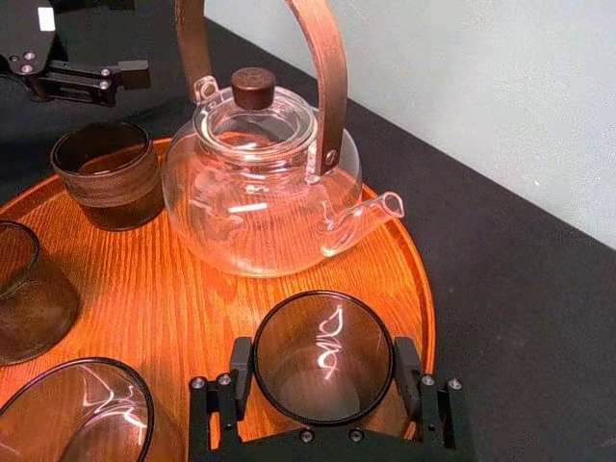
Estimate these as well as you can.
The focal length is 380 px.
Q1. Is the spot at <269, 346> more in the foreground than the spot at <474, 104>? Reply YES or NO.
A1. YES

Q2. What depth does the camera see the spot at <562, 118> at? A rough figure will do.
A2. around 0.29 meters

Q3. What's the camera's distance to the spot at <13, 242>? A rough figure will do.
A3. around 0.23 meters

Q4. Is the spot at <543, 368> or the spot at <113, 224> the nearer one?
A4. the spot at <543, 368>

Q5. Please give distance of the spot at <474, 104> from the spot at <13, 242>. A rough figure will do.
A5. around 0.37 meters

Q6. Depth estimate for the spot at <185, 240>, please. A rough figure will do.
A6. around 0.26 meters

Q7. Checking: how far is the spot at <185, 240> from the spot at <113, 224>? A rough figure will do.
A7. around 0.07 meters

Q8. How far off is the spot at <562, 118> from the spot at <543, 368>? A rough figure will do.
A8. around 0.19 meters

